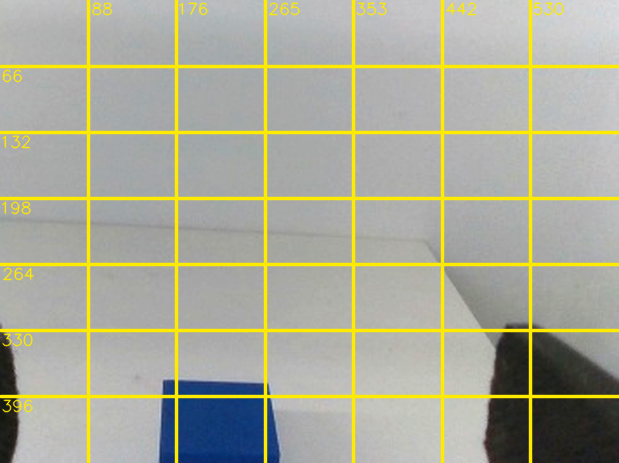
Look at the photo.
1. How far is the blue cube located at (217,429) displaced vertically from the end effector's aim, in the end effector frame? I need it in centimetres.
down: 15
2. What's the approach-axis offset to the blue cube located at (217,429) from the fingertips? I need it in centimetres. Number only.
18
